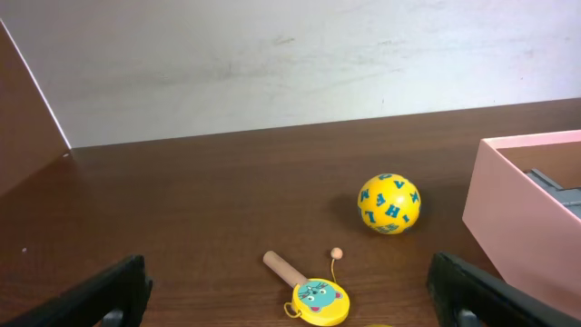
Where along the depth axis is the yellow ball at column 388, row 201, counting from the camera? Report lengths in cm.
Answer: 31.4
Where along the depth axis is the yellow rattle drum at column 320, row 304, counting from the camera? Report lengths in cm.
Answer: 25.2
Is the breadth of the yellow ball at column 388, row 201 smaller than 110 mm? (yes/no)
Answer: Yes
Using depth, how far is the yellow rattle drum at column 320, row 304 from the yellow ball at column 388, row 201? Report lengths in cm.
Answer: 12.9
